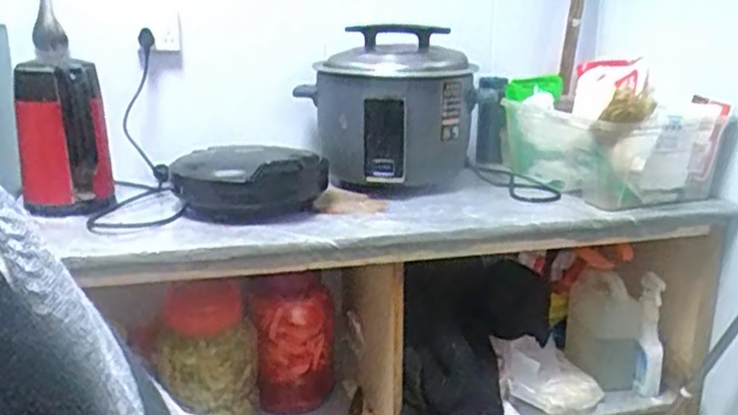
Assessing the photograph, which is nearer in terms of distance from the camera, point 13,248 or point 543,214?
point 13,248

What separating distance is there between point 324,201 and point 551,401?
22.88 inches

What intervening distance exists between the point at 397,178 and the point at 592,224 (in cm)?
34.8

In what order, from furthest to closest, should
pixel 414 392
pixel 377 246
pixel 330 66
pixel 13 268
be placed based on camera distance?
pixel 330 66
pixel 414 392
pixel 377 246
pixel 13 268

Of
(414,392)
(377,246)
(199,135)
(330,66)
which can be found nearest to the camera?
(377,246)

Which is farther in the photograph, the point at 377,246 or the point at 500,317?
the point at 500,317

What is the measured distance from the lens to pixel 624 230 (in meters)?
1.174

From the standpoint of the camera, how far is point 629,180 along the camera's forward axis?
1.238m

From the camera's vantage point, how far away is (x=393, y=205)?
49.45 inches

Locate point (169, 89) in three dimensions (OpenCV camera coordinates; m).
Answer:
(-0.497, -0.294, 1.741)

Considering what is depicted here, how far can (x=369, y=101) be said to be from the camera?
4.162 ft

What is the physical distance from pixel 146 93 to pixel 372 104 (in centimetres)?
52.1

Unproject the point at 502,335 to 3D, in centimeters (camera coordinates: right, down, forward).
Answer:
(26.5, 25.3, 138.1)

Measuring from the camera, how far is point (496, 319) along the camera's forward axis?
1.378m

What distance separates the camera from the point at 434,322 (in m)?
1.301

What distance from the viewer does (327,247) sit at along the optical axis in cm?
111.0

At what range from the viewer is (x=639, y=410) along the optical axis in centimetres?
138.4

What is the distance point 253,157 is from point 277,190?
0.256 feet

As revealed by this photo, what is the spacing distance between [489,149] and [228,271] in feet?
2.337

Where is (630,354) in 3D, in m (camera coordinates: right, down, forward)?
(0.525, 0.295, 1.401)

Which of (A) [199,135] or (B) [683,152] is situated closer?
(B) [683,152]

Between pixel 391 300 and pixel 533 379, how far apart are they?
34.3 centimetres

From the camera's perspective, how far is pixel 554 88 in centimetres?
142.2
